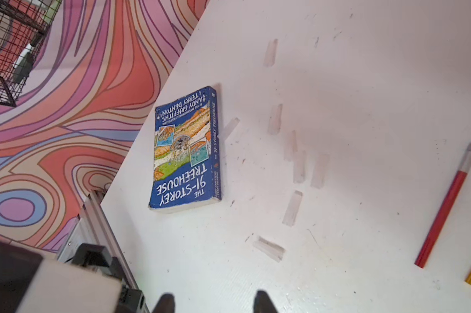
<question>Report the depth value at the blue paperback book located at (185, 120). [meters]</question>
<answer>It's about 0.522 m away.</answer>
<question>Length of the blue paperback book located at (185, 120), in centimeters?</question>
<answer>Roughly 20.0 cm.</answer>
